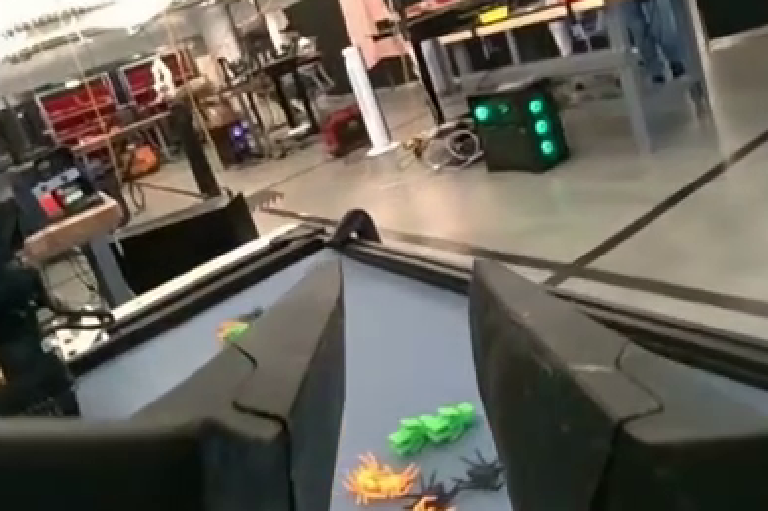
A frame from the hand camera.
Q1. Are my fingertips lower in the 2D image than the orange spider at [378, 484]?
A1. no

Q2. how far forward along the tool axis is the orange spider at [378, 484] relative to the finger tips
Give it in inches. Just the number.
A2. 7.6

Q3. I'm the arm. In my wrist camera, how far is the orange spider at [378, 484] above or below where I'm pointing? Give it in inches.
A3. 9.3 down

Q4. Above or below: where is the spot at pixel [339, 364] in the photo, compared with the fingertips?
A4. below

